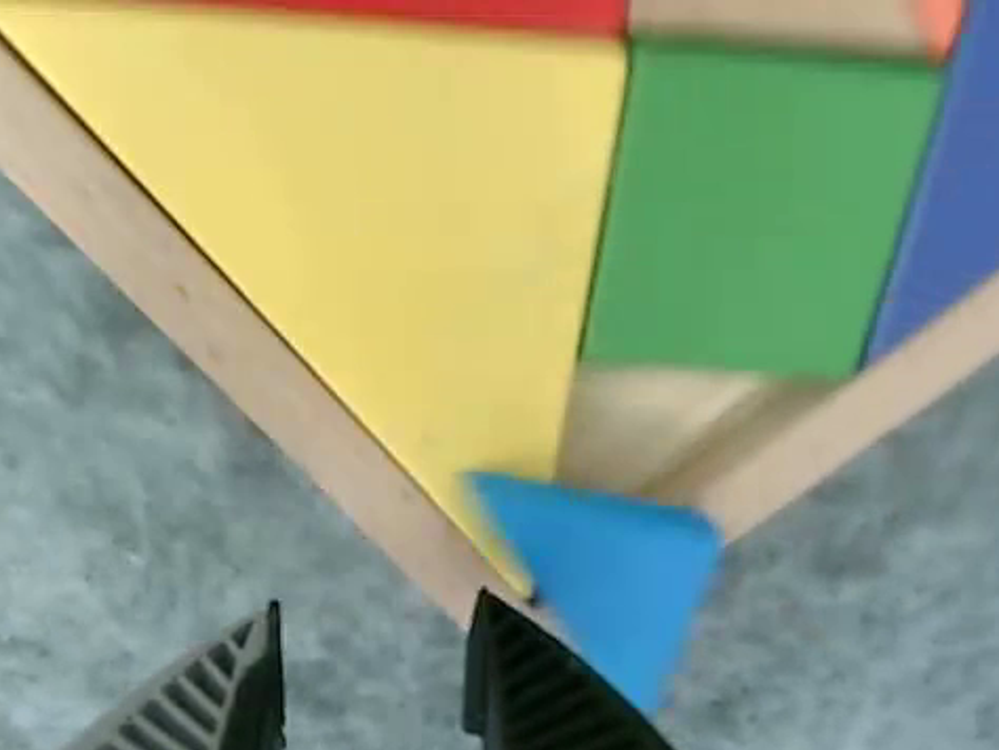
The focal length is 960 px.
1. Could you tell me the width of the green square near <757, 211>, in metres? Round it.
0.03 metres
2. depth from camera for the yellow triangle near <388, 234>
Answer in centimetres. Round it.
10 centimetres
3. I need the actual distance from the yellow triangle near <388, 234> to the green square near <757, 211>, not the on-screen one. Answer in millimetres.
38 millimetres
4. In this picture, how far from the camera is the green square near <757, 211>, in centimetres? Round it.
10 centimetres
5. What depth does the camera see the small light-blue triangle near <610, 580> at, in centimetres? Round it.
12 centimetres
